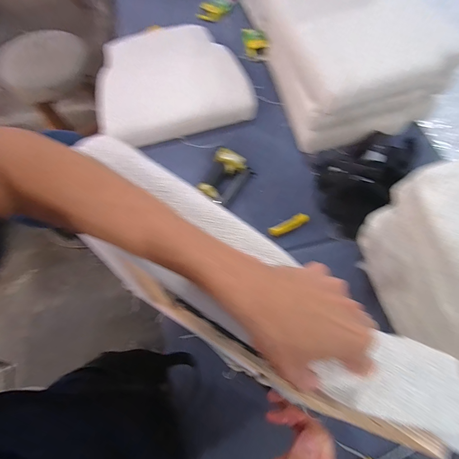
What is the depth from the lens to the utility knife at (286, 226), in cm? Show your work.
Edge pixels: (270, 235), (308, 215)
Physical size parallel to the image plane ≈ 12.5 cm
Apparent size = √((308 − 270)² + (235 − 215)²) = 43 px
Focal length ≈ 270 px
Distance from the camera = focal length × physical size / apparent size = 270 × 12.5 / 43 = 78.5 cm
